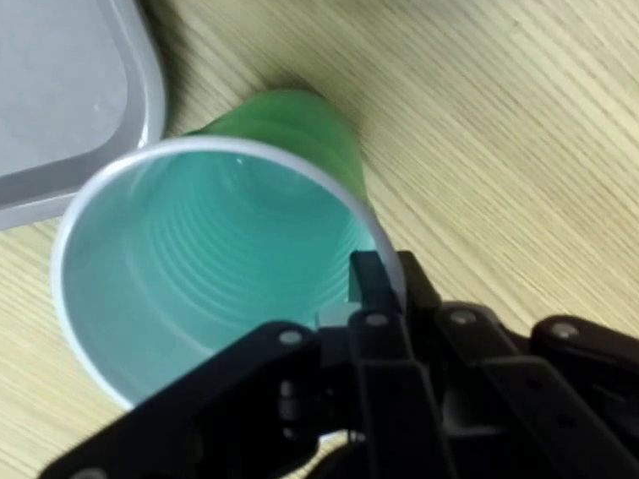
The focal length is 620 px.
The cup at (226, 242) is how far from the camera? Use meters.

0.231 m

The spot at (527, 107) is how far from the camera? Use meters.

0.258 m

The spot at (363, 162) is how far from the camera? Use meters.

0.273 m

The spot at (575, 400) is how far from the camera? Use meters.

0.095 m

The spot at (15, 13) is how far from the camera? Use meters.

0.239 m

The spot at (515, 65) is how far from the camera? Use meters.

0.249 m

